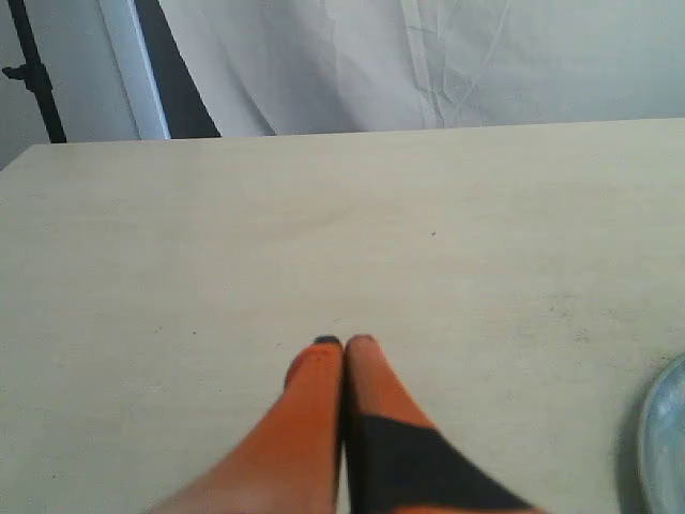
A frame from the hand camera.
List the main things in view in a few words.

Table, gripper fingers, round dish edge, white sheet, black pole

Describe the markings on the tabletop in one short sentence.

The pale tabletop has a few small dark specks and faint smudges.

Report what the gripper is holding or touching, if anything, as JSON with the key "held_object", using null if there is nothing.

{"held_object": null}

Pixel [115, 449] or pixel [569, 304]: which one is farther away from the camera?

pixel [569, 304]

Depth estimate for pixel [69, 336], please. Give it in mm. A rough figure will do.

~396 millimeters

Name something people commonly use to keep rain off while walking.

An umbrella

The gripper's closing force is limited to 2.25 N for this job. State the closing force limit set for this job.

2.25 N

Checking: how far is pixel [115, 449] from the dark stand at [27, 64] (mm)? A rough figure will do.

~659 millimeters

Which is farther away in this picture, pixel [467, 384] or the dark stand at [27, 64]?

the dark stand at [27, 64]

